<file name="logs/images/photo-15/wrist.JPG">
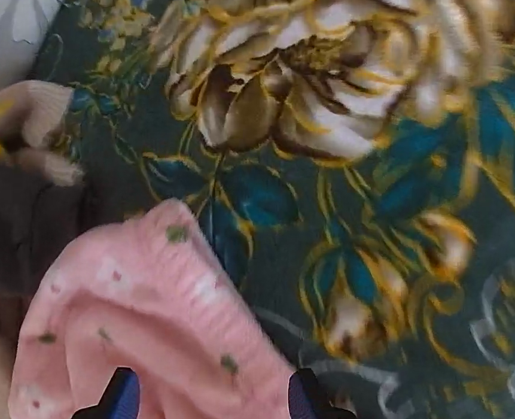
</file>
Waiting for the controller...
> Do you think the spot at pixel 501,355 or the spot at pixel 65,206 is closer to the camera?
the spot at pixel 501,355
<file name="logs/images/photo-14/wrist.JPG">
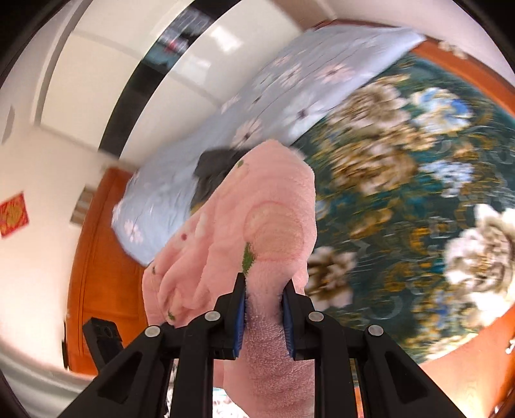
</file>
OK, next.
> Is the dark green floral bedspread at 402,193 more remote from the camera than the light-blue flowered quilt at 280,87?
no
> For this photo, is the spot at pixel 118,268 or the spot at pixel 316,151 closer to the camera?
the spot at pixel 316,151
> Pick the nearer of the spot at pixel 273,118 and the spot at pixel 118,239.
the spot at pixel 273,118
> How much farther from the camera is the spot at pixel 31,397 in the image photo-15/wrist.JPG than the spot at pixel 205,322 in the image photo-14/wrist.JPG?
0.187m
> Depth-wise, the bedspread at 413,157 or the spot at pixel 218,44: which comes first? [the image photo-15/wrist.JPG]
the bedspread at 413,157
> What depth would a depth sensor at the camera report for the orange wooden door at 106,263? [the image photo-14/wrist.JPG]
approximately 1.049m
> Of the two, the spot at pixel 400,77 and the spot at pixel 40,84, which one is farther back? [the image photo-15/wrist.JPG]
the spot at pixel 40,84
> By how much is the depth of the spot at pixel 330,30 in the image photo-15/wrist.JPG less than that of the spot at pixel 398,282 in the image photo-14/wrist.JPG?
0.117m
